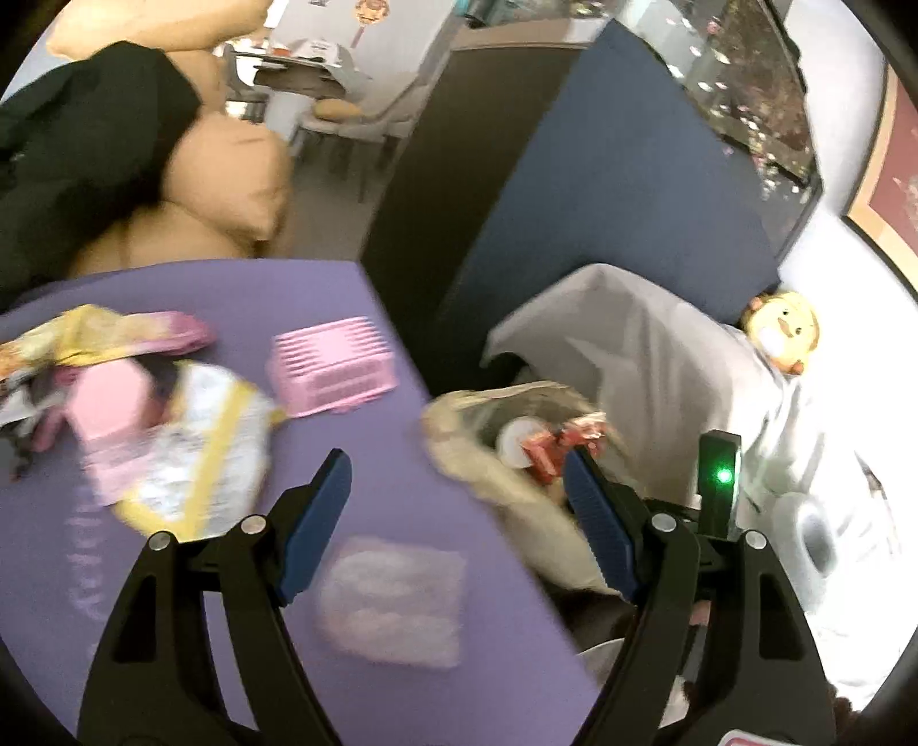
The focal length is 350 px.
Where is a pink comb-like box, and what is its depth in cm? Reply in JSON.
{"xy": [333, 373], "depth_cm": 22.0}
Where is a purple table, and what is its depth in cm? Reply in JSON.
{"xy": [390, 505], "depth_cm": 20.3}
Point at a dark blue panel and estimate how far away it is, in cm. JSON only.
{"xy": [603, 201], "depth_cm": 36.4}
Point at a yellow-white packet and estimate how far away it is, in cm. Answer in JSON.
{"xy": [190, 448], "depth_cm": 14.4}
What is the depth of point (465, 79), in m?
0.428
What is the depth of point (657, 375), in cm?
33.7
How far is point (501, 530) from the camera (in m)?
0.218
